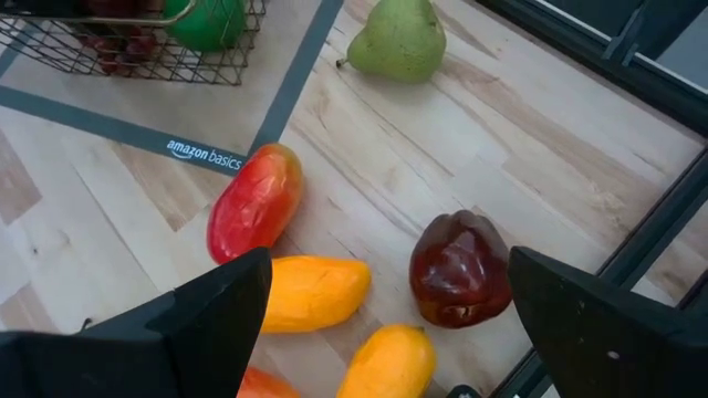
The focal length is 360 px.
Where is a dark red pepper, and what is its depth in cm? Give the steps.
Pixel: (460, 287)
Edges: (455, 213), (462, 326)
Apparent size = √((462 − 455)² + (326 − 213)²) = 113 px
Real size ≈ 8.1 cm
Depth = focal length × real size ÷ apparent size = 360 × 8.1 ÷ 113 = 25.8 cm
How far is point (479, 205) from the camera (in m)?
0.32
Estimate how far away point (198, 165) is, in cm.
37.4
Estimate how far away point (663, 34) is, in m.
0.34
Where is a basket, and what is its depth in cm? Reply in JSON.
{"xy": [124, 43], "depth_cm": 39.7}
